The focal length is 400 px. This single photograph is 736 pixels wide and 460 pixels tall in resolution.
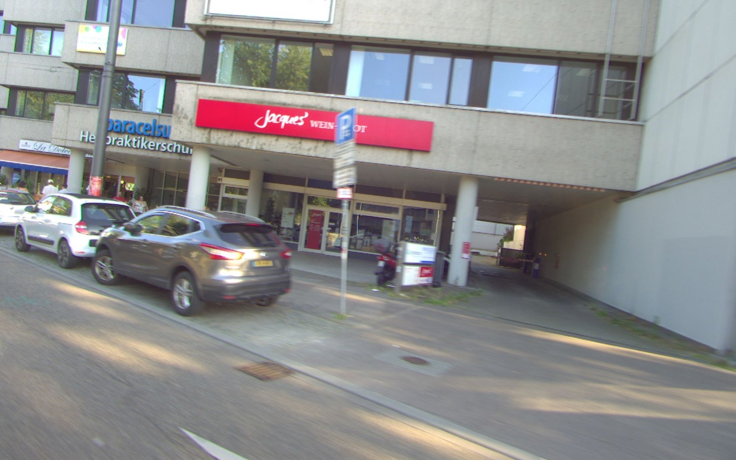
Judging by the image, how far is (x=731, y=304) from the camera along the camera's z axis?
6854 mm

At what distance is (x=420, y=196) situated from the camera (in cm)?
1879

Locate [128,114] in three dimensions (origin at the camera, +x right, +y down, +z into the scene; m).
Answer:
(-11.41, -5.29, 19.39)

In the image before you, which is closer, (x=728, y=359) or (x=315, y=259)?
(x=728, y=359)

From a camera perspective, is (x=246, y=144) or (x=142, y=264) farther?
(x=246, y=144)

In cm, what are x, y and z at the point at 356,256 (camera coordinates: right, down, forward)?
(-57, 123, 1914)

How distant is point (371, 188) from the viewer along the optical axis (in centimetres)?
1911

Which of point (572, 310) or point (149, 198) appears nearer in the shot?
point (572, 310)

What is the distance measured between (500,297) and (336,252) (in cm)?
1151

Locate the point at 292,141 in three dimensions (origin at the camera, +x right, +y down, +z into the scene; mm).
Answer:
(-2475, -2809, 13347)

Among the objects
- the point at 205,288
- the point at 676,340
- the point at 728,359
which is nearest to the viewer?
the point at 205,288

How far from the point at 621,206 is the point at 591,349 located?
719 centimetres

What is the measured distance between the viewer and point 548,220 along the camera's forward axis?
22902 millimetres

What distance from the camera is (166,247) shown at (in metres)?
6.44

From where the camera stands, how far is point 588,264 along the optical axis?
14714 millimetres

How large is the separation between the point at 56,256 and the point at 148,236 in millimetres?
5244

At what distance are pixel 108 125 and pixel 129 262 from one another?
52.0 feet

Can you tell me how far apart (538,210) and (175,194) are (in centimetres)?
2143

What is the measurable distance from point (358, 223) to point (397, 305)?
111 feet

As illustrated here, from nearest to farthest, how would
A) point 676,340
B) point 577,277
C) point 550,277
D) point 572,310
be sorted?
point 676,340
point 572,310
point 577,277
point 550,277

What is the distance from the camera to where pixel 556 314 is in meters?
10.2

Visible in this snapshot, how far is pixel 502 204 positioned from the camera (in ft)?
64.6

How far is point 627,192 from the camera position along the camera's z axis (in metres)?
12.3
